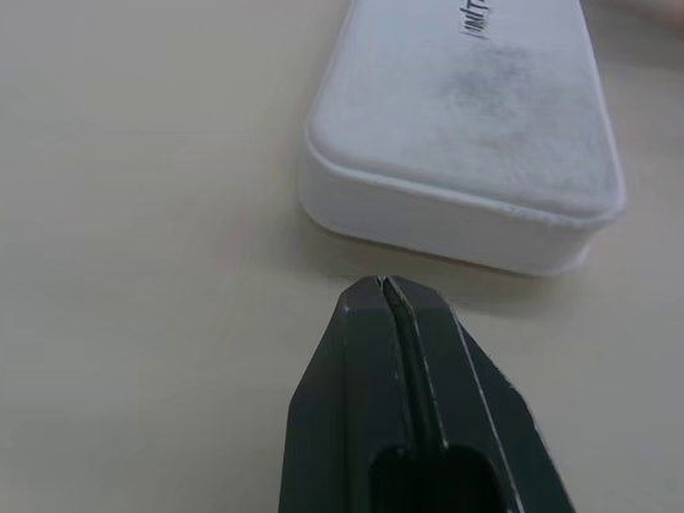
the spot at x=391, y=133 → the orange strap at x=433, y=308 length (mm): not in view
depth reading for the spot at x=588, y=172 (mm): 117
